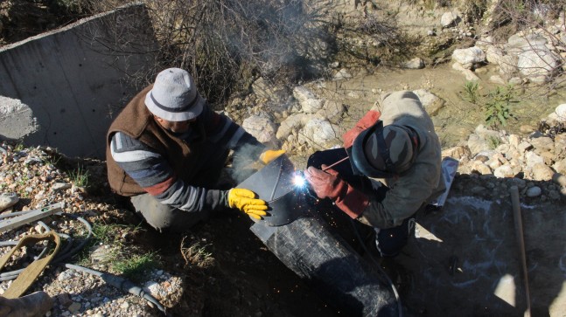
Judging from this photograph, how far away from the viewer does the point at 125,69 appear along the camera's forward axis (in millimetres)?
5723

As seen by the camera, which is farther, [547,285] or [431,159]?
[547,285]

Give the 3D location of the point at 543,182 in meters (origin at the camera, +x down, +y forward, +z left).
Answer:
(0.21, 3.86, -2.28)

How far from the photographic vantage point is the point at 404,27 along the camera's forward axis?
647cm

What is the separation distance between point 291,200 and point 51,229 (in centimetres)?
151

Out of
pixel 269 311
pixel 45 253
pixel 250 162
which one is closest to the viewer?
pixel 45 253

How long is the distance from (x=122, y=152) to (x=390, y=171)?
5.50ft

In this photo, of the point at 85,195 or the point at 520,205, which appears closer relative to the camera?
the point at 85,195

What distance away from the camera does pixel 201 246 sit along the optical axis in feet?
10.8

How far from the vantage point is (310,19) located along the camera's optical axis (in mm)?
6375

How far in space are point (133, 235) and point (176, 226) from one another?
13.8 inches

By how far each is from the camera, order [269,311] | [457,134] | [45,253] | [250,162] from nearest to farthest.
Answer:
[45,253] < [269,311] < [250,162] < [457,134]

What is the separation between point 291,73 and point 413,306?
3.46 meters

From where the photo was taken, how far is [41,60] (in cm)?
500

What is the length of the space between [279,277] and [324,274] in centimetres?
62

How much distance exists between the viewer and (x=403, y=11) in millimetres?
6555

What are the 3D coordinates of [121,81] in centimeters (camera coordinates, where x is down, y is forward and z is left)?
(-100, 573, 210)

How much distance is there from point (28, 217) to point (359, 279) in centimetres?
214

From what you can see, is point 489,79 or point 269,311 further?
point 489,79

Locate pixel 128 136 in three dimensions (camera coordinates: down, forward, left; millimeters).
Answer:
(-137, 2762, 969)

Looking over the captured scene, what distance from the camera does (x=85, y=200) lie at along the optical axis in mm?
3152

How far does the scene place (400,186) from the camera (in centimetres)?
299

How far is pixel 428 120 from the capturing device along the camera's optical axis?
3201 millimetres
